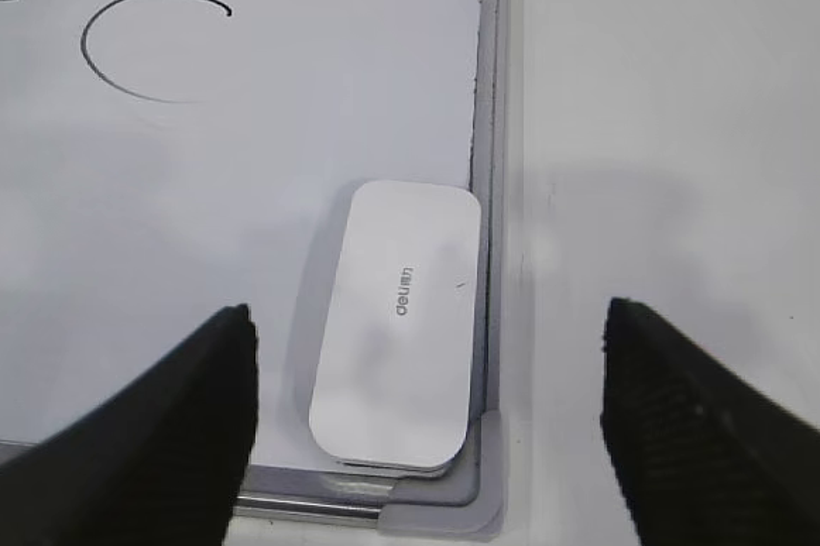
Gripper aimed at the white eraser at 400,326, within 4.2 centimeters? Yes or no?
no
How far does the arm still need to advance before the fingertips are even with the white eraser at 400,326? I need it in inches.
5.4 inches
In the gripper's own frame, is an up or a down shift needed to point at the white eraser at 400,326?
down
